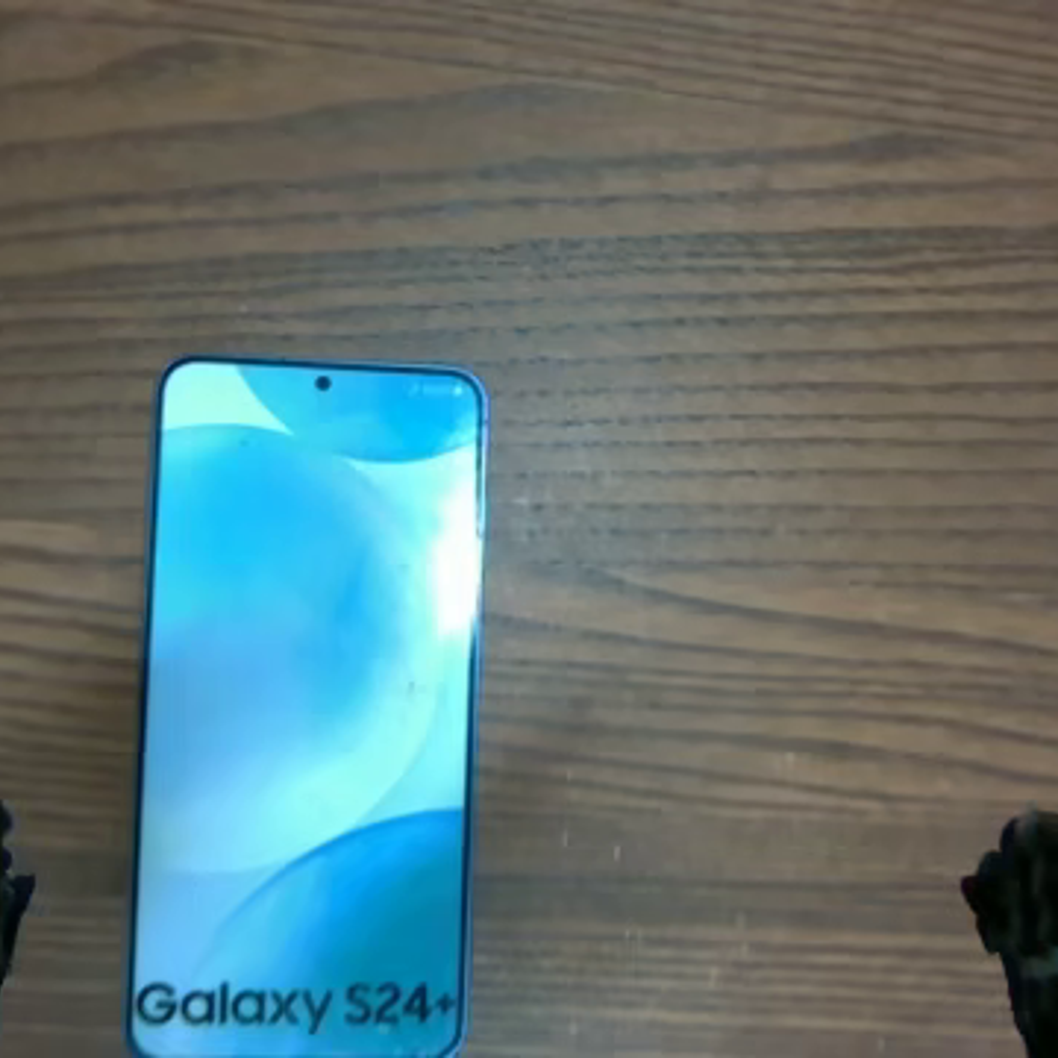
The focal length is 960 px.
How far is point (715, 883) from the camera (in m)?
0.23
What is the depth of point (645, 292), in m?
0.24
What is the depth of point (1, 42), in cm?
22.3
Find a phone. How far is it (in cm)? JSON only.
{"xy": [318, 456], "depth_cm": 21.7}
